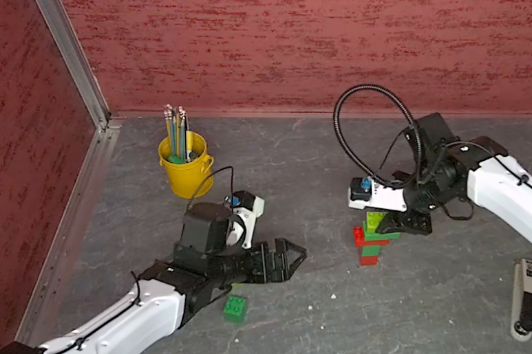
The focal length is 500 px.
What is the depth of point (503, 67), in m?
1.15
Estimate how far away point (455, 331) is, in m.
0.90
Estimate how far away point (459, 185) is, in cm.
66.7
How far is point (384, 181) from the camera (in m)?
0.77
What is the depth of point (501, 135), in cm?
120.1
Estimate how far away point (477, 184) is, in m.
0.63
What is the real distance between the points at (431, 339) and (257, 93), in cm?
68.0
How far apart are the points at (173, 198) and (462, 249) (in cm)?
61.9
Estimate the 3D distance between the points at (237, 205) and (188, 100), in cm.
52.9
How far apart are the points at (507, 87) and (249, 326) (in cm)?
80.5
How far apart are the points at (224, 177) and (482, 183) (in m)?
0.64
